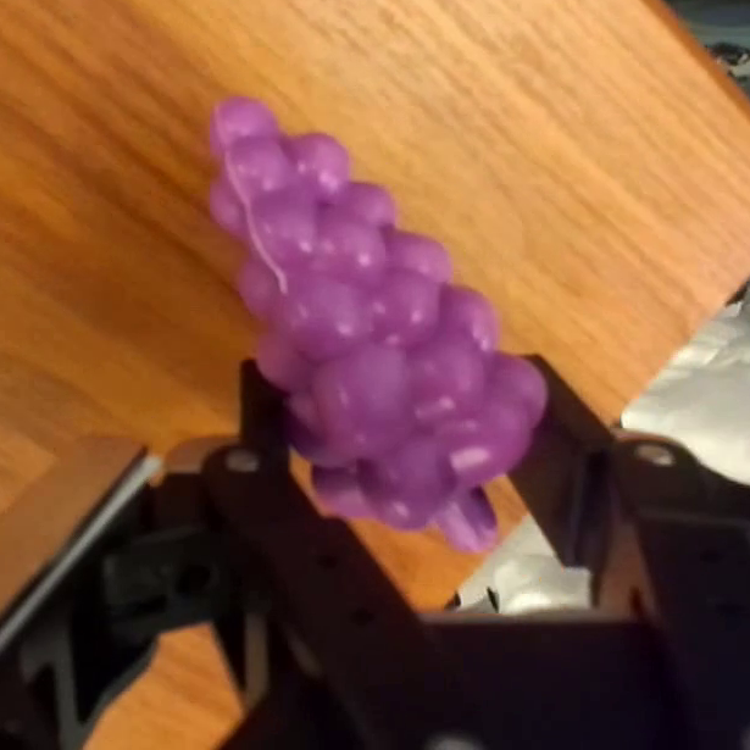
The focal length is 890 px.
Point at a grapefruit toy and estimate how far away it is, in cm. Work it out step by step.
Position in the image: (371, 335)
Endpoints: (289, 136), (482, 550)
Span in the image = √((482 - 289)² + (550 - 136)²) = 457 px
Actual span ≈ 7.8 cm
Distance from the camera = focal length · actual span / span in the image = 890 · 7.8 / 457 = 15.2 cm
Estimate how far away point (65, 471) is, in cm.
12.2
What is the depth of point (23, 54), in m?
0.16
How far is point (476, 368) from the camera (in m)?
0.14
